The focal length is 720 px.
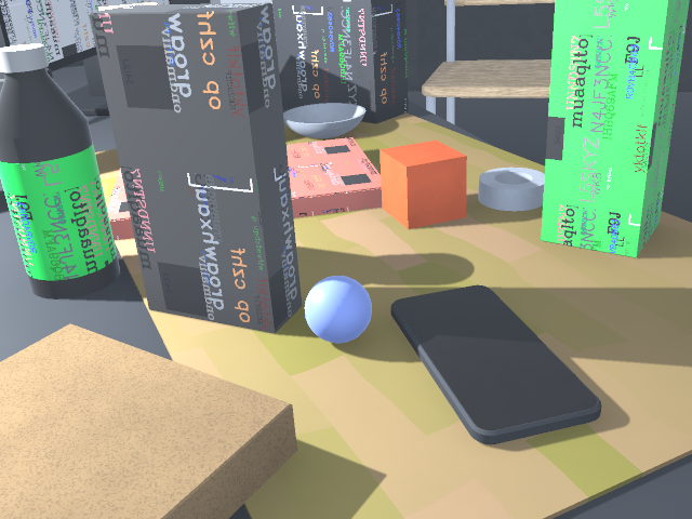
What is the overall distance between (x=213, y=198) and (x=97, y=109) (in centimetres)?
67.9

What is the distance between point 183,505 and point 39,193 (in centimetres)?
27.8

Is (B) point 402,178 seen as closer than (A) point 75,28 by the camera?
Yes

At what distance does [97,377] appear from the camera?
360mm

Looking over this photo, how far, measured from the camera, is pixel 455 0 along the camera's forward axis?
2.333 m

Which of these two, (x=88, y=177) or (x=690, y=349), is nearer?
(x=690, y=349)

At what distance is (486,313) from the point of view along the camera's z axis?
1.426ft

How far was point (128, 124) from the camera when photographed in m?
0.421

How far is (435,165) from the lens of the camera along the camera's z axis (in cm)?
56.4

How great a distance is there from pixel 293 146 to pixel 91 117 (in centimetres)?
41.3

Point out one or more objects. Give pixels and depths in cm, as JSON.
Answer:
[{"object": "block", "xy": [423, 183], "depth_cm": 56.6}, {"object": "bottle", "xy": [52, 182], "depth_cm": 47.5}, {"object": "phone", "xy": [492, 366], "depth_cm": 38.4}]

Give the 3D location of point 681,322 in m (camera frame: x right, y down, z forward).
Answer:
(0.199, 0.038, 0.427)

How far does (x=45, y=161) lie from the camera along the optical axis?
0.468 metres

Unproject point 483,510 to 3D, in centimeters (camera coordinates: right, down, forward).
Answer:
(5.8, 10.6, 30.3)

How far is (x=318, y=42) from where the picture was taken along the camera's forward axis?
89.2 centimetres

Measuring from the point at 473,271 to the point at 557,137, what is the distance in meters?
0.111

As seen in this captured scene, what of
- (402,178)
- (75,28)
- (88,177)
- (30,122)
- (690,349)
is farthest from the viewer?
(75,28)

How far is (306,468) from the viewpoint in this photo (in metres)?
0.333
